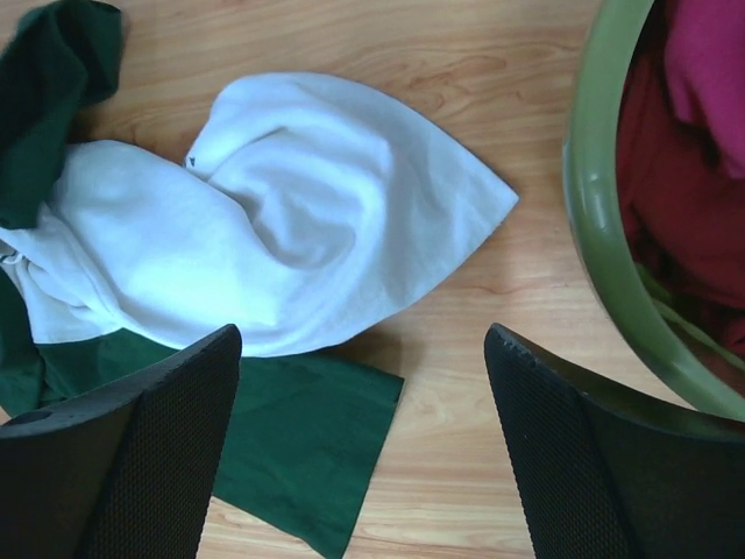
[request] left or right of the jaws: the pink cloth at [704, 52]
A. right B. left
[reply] A. right
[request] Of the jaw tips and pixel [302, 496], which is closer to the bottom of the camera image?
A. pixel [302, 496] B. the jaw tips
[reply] A. pixel [302, 496]
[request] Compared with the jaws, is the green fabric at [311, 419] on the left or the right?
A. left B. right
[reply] A. left
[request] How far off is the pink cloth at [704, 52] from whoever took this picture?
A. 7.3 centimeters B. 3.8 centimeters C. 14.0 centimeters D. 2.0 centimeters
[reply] C. 14.0 centimeters
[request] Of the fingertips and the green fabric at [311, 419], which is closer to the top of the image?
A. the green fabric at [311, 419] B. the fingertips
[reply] B. the fingertips
